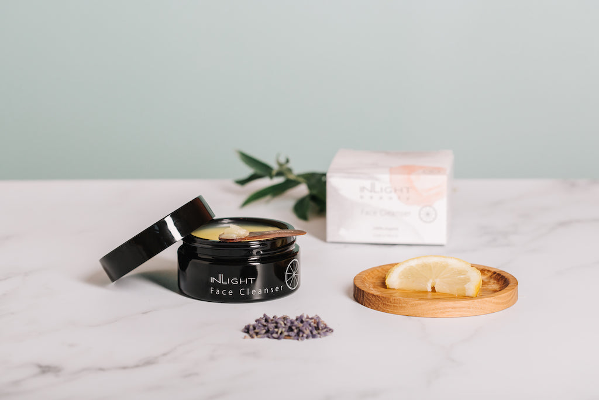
| estimated depth of the black glass jar seen at [240, 266] (cm) | 61.1 |
| estimated depth of the green leafy sprig seen at [286, 185] (cm) | 91.7 |
| estimated depth of the lemon slice seen at [436, 276] (cm) | 62.6 |
| estimated depth of the black plastic lid seen at [156, 238] (cm) | 61.9 |
| estimated depth of the white product box seen at [389, 197] (cm) | 77.3 |
| estimated depth of the wooden coaster seen at [433, 300] (cm) | 60.0 |
